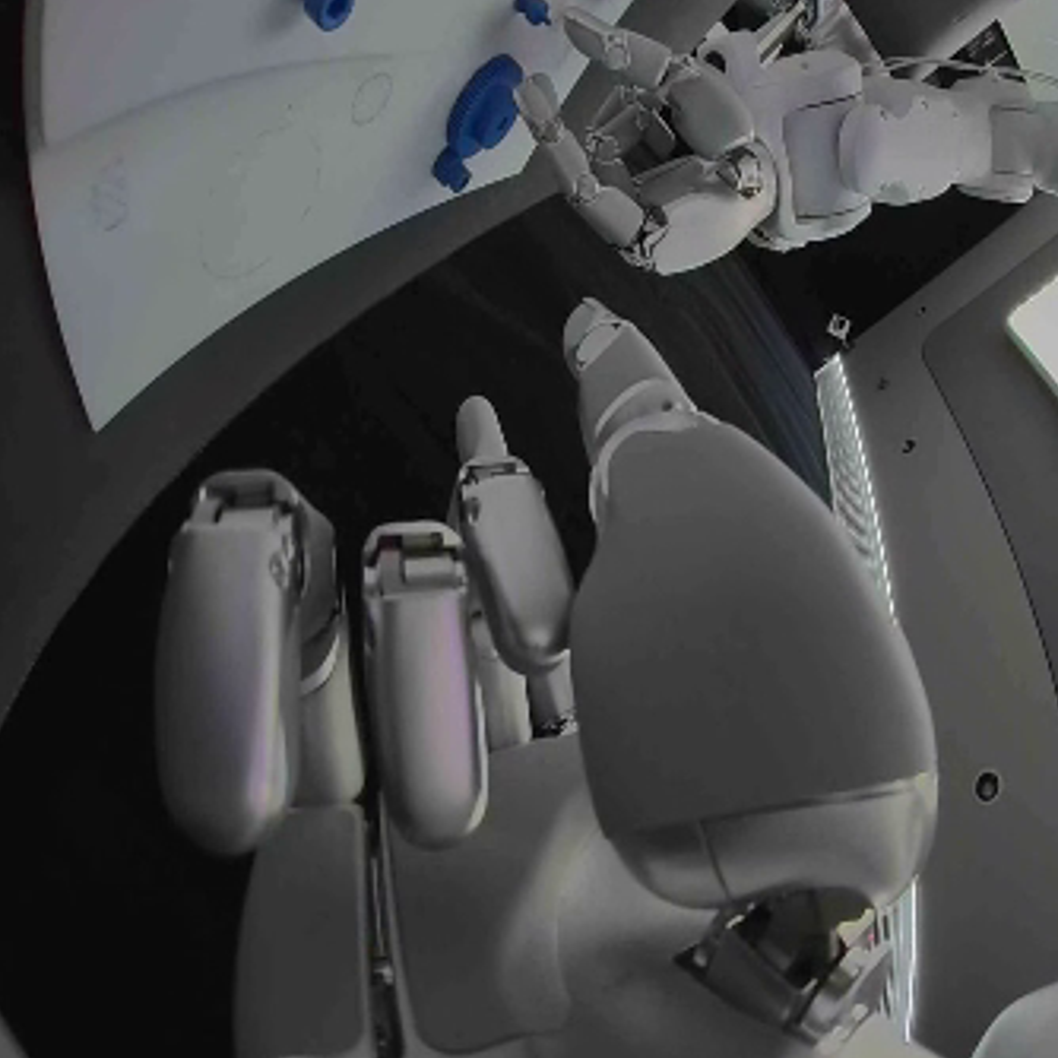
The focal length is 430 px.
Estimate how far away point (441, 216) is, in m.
0.33
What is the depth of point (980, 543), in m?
1.33
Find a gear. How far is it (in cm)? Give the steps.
Position in the image: (473, 118)
Endpoints: (460, 151), (514, 61)
Size in the image = sqrt((514 - 460)**2 + (151 - 61)**2) = 105 px
Actual size ~ 5.6 cm
Depth = focal length * actual size / size in the image = 430 * 5.6 / 105 = 22.9 cm
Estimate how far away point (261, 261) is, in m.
0.15
